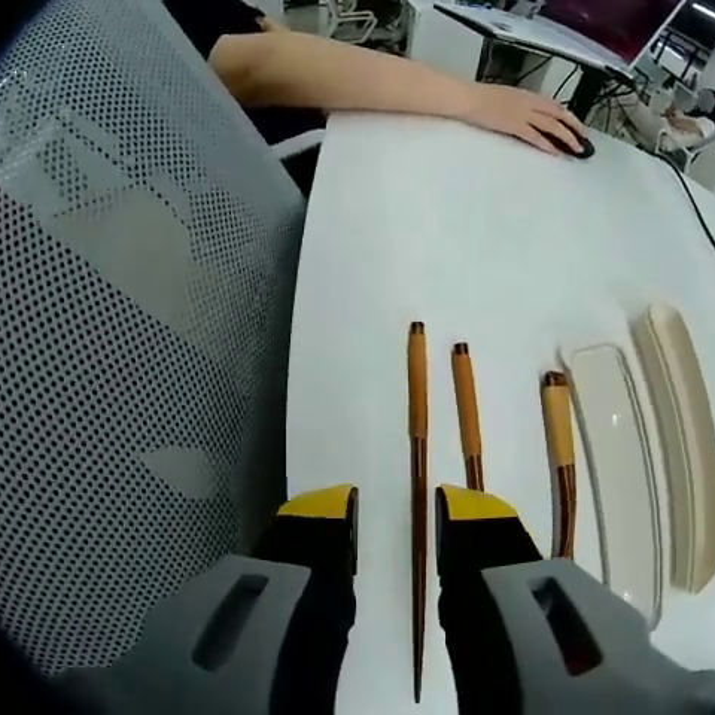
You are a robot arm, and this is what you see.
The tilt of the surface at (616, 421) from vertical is 89°.
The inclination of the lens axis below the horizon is 69°.
